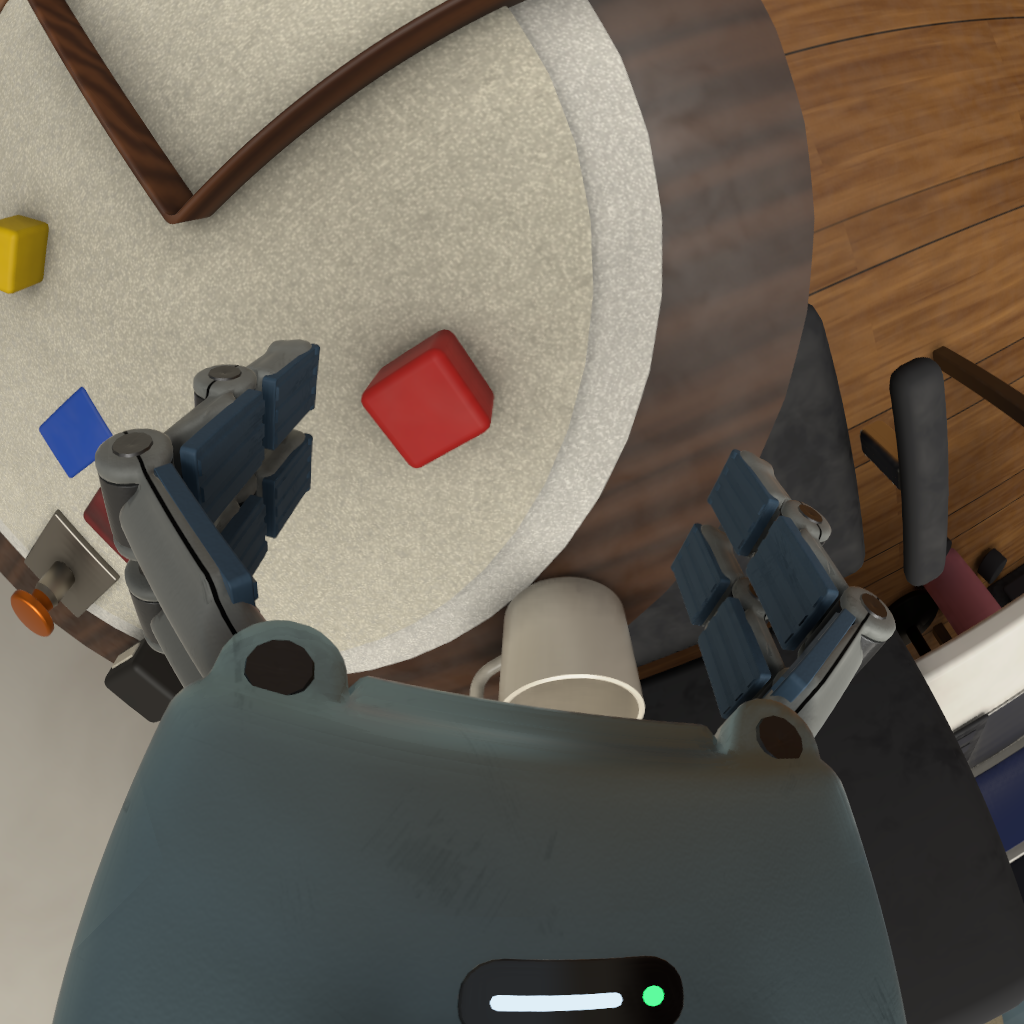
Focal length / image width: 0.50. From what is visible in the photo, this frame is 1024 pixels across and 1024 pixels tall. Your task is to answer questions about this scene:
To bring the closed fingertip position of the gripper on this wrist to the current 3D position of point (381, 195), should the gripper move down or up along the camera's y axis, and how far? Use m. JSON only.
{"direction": "up", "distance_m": 0.148}

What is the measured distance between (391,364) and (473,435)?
2.45 inches

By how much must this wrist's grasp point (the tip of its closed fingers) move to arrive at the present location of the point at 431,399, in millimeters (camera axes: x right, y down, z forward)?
(-41, -42, 99)

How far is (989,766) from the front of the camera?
0.720 metres

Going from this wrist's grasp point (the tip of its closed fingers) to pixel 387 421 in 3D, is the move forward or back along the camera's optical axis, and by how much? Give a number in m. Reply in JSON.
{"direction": "forward", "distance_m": 0.106}

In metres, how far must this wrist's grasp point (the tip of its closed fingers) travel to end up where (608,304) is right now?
0.160

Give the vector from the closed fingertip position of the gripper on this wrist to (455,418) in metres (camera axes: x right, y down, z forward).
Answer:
(-0.029, -0.033, 0.105)

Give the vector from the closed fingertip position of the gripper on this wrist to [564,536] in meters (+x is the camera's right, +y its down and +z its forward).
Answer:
(0.035, 0.030, 0.207)

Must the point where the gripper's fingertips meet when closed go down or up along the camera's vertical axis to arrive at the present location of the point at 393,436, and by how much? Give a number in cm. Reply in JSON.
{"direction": "up", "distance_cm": 2.5}

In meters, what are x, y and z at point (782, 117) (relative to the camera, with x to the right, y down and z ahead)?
(0.147, -0.215, 0.196)

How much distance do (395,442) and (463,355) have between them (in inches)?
2.31

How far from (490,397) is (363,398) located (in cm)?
6.9

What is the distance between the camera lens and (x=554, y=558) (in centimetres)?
37.1

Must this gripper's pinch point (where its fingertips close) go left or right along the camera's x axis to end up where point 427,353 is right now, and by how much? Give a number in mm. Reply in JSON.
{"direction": "left", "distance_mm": 41}

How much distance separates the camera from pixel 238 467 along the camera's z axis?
3.80 inches

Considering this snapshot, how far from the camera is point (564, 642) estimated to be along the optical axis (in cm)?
32.2

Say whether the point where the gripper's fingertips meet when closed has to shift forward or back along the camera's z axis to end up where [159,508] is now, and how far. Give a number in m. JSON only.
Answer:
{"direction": "back", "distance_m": 0.084}

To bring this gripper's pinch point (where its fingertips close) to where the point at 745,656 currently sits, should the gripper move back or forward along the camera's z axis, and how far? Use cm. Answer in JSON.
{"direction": "back", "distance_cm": 3.3}

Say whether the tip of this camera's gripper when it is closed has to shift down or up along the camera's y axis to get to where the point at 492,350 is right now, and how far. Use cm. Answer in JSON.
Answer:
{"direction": "up", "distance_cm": 7.5}

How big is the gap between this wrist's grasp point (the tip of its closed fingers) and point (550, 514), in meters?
0.197
